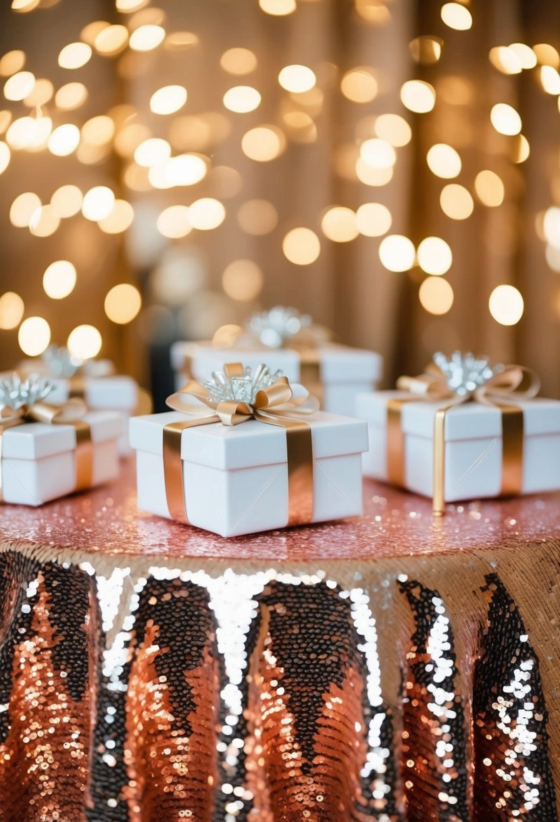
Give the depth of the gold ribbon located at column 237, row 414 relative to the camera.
83.3 cm.
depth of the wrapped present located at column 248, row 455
80.1 cm.
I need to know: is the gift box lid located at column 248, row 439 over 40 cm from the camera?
Yes.
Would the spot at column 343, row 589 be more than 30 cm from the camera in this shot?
Yes.
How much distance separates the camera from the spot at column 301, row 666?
76.7 cm.
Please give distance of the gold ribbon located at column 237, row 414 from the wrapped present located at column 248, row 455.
4.2 cm.
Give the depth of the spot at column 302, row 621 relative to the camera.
76.2 cm.
